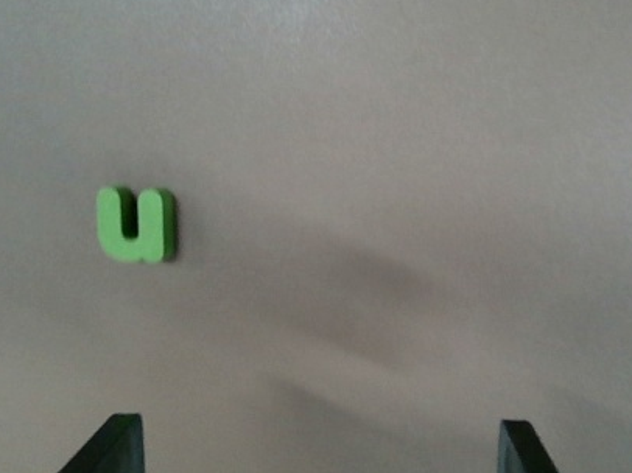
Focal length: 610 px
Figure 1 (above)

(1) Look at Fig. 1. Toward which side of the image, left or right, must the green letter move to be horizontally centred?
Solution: right
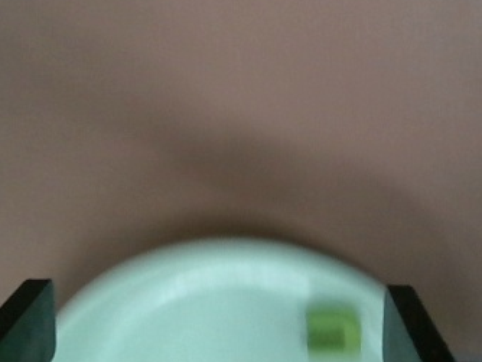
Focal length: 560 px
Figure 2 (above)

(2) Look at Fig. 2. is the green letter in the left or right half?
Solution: right
